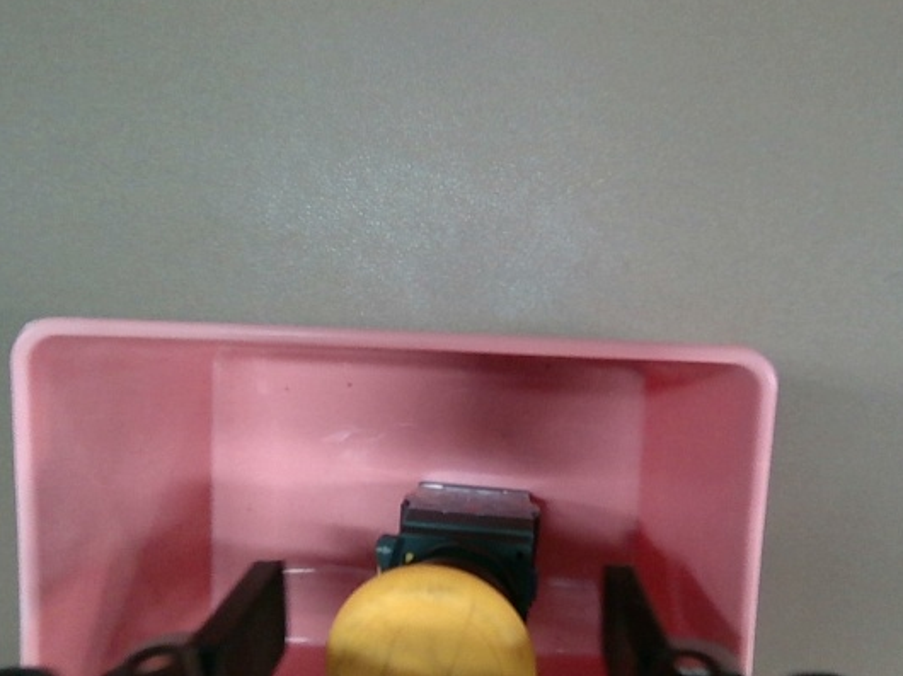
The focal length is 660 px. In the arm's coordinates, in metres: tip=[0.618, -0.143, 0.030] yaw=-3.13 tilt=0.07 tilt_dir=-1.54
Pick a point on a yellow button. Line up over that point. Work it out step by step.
Yellow button: pixel (433, 666)
Going straight down, the gripper lands at: (449, 591)
Error right in the picture ≈ 0.000 m
Error up in the picture ≈ 0.007 m (measured parallel to the ground, though from here the point appears below the landing spot)
Picture right, in the arm's axes = (cos(yaw), sin(yaw)) = (cos(-3.13), sin(-3.13)) = (-1.000, -0.012)
Picture up, in the arm's axes = (-sin(yaw), cos(yaw)) = (0.012, -1.000)
Move = error right * picture right + error up * picture up = 0.000 * (-1.000, -0.012) + 0.007 * (0.012, -1.000) = (0.000, -0.007) m
Goal = tip + move = (0.618, -0.143) + (0.000, -0.007) = (0.618, -0.150) m
Length of the move = sqrt(0.000^2 + (-0.007)^2) = 0.007 m
Lined up before the move (within 0.02 m)? 0.007 < 0.02, so yes
